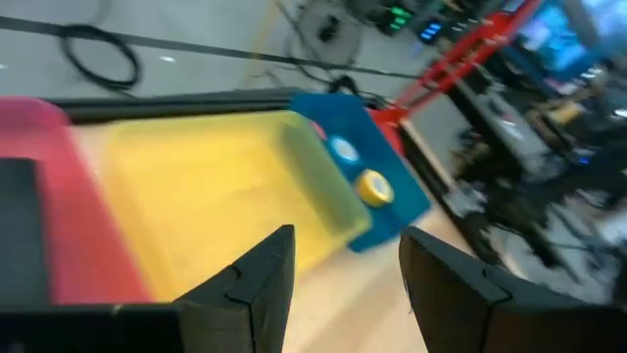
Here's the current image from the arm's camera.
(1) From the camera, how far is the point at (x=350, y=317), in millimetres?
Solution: 391 millimetres
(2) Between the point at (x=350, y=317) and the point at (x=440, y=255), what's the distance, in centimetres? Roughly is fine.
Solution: 35 centimetres
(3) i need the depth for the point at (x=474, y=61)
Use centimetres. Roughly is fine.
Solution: 53 centimetres
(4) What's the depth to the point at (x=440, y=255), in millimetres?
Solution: 80 millimetres
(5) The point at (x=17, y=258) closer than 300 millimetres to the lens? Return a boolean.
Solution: true
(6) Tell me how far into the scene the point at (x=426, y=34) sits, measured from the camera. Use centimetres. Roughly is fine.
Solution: 466 centimetres
